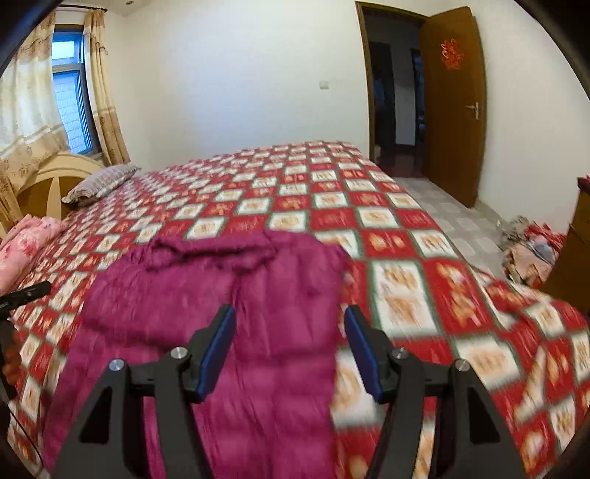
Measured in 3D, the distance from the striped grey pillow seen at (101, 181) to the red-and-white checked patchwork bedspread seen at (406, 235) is 1.712 m.
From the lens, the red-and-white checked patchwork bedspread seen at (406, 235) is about 0.393 m away.
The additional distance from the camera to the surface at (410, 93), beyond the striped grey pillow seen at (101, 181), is 1.722 m.
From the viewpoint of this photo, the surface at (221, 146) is 2.038 m away.
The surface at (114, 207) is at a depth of 0.840 m.
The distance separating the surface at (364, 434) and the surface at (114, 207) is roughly 1.200 m.
